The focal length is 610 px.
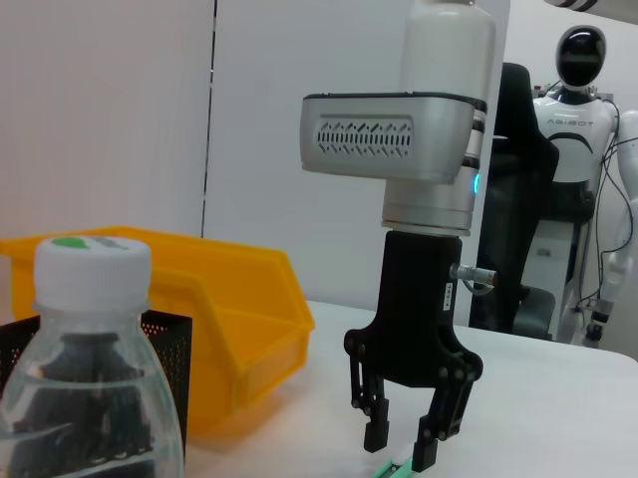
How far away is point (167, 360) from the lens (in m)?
0.324

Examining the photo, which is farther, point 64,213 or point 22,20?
point 64,213

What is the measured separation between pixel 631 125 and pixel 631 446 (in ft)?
6.063

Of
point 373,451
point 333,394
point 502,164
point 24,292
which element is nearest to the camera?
point 373,451

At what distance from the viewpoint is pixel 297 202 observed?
2.800ft

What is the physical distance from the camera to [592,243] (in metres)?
2.255

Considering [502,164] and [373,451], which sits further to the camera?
[502,164]

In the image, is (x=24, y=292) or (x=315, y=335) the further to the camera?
(x=315, y=335)

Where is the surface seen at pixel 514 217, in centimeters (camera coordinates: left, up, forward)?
(-49.3, 5.8, 148.5)

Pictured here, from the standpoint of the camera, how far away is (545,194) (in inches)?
57.69

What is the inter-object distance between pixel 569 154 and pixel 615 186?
208 mm

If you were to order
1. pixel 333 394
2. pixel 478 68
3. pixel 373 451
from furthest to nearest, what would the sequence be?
pixel 333 394 > pixel 373 451 > pixel 478 68

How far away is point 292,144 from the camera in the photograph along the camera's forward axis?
0.845 meters

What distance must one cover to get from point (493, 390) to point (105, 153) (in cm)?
47.7

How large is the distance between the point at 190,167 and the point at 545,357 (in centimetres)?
51.4

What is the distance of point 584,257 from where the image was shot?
2.263 m

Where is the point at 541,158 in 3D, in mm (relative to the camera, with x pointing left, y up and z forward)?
(-551, 199, 1467)

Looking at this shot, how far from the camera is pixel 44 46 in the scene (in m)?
0.579

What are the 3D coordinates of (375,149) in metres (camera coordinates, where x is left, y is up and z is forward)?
(-0.032, 0.047, 0.309)

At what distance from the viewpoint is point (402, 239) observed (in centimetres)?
35.1

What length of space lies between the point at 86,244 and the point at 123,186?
0.564m

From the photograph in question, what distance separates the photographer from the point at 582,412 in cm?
54.0

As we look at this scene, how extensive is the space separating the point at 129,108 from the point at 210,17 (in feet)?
0.717
